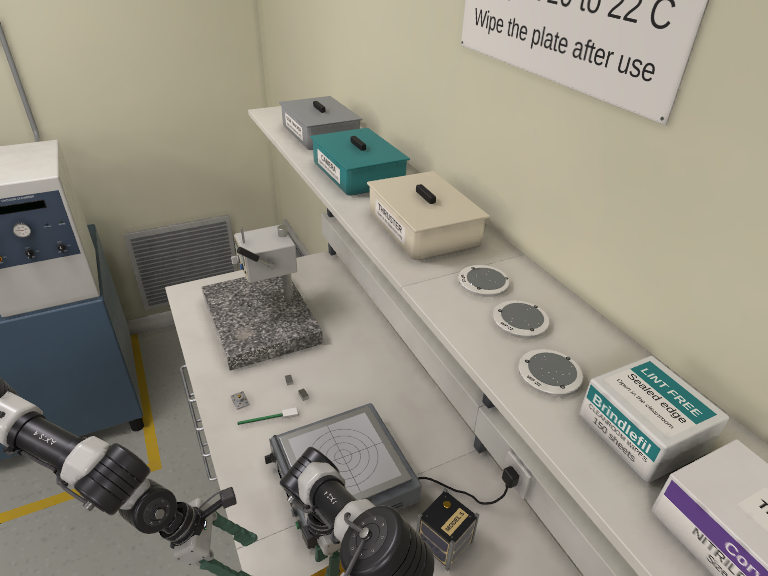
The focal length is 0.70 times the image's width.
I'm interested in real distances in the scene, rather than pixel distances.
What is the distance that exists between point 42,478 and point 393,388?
5.734 feet

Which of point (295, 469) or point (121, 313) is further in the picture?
point (121, 313)

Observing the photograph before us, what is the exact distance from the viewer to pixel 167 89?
255.0 centimetres

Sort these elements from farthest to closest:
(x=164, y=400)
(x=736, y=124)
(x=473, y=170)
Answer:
(x=164, y=400)
(x=473, y=170)
(x=736, y=124)

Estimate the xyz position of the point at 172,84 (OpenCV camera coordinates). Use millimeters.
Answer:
(-995, -958, 2548)

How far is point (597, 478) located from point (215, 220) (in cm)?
266.0

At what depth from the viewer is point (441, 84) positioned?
1.292m

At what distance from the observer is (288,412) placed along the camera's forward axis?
62.62 inches

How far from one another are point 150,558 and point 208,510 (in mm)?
1453

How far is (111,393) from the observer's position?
2.407 meters

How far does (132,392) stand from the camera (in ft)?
8.052

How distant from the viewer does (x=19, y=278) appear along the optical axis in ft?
6.516

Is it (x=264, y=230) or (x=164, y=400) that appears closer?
(x=264, y=230)

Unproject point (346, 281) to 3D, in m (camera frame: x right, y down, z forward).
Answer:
(-0.150, -0.026, 2.163)

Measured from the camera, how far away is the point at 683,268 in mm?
818

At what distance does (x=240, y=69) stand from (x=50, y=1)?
2.615ft

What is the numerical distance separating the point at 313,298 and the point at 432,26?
3.604ft

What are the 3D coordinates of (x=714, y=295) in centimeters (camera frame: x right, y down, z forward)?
(47.8, 1.1, 78.2)

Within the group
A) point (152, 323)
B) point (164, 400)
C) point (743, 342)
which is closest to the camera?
point (743, 342)

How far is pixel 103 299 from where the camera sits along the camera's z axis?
216.2cm

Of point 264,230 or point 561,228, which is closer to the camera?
point 561,228

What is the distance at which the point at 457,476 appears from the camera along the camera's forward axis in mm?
1444

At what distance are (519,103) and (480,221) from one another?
0.793 feet
